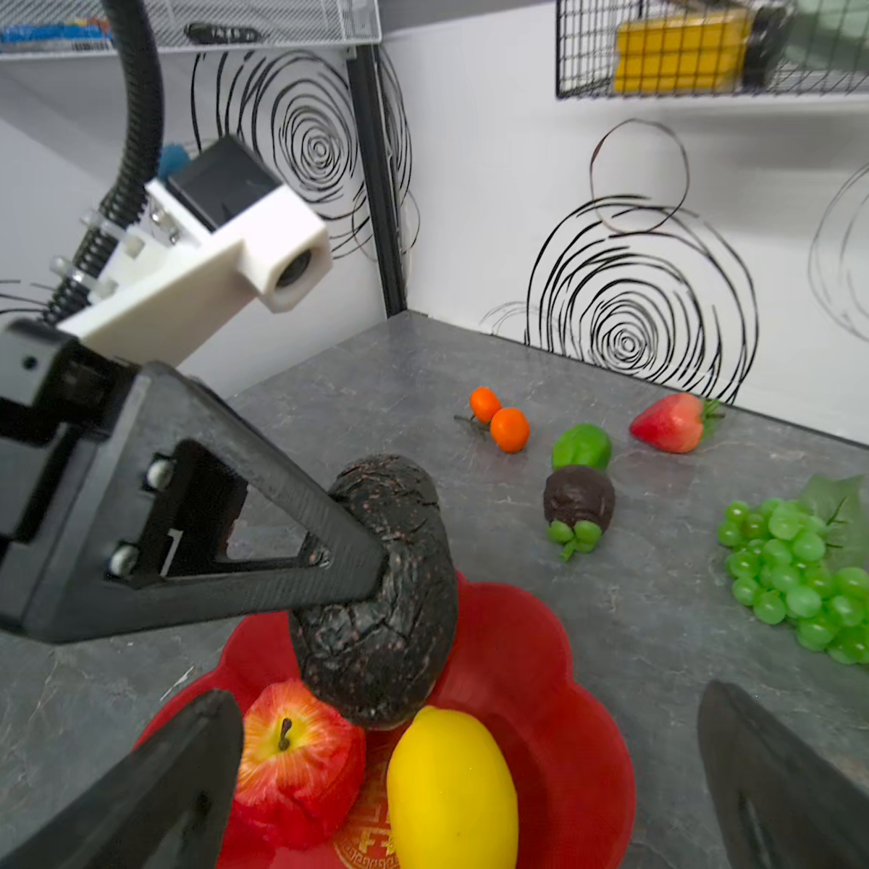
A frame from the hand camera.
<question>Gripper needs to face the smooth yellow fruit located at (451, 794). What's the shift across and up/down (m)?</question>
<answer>left: 0.005 meters, down: 0.152 meters</answer>
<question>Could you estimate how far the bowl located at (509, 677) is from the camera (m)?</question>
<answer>~0.303 meters</answer>
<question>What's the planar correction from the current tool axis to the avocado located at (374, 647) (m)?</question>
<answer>left: 0.025 meters, down: 0.029 meters</answer>
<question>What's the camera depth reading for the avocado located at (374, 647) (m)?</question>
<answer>~0.142 meters</answer>
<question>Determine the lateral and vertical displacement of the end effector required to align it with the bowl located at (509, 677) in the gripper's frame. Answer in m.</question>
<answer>right: 0.029 meters, down: 0.177 meters</answer>
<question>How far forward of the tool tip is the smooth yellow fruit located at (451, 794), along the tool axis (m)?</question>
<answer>~0.067 meters</answer>
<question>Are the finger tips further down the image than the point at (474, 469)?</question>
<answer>yes</answer>
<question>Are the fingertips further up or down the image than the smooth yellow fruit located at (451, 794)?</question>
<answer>up</answer>
